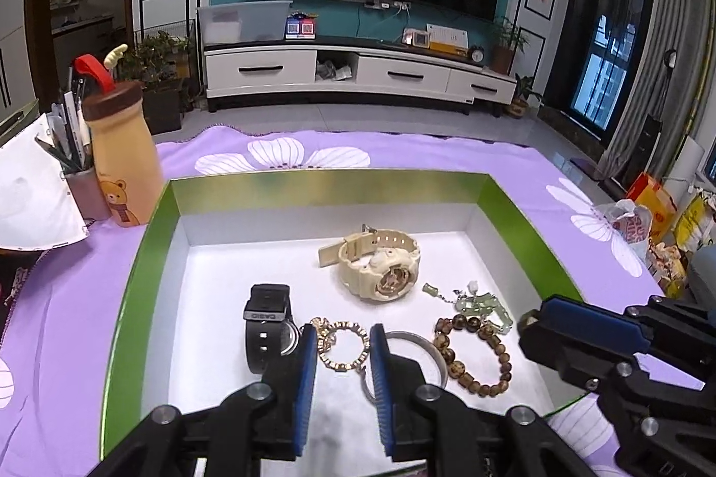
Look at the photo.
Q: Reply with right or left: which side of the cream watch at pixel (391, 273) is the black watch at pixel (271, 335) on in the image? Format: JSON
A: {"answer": "left"}
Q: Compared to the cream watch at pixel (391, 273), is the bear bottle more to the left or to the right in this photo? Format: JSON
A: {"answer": "left"}
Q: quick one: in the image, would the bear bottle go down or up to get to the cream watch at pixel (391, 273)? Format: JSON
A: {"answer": "down"}
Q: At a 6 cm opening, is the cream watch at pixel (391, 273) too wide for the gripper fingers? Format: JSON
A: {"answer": true}
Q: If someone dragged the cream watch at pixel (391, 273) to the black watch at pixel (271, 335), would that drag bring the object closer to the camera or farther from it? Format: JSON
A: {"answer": "closer"}
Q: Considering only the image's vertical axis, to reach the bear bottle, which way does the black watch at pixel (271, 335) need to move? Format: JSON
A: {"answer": "up"}
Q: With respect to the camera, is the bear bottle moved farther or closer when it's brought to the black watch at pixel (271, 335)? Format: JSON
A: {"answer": "closer"}
